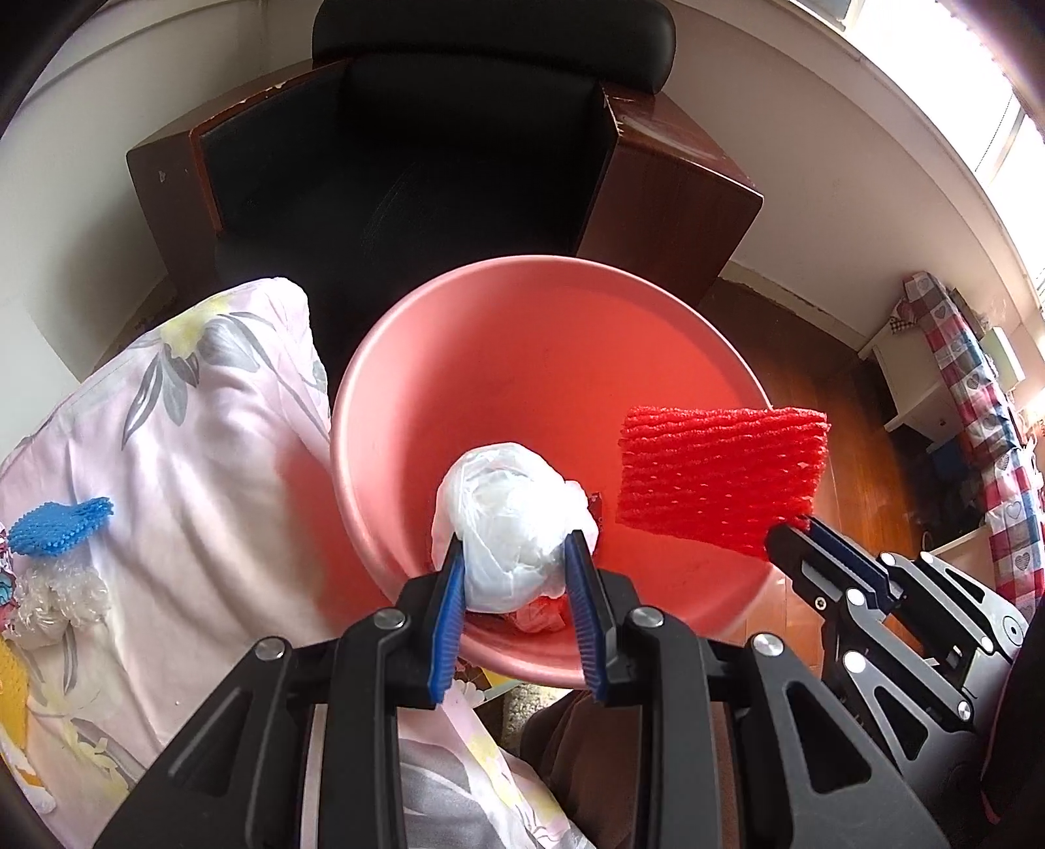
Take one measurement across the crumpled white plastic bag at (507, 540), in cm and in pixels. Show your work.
Physical size ~ 5.3 cm
Opposite edges: (477, 613), (542, 458)
Size in pixels = sqrt((542 - 477)**2 + (613 - 458)**2) = 168 px
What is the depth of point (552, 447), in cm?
36.5
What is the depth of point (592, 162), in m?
0.42
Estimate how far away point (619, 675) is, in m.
0.07
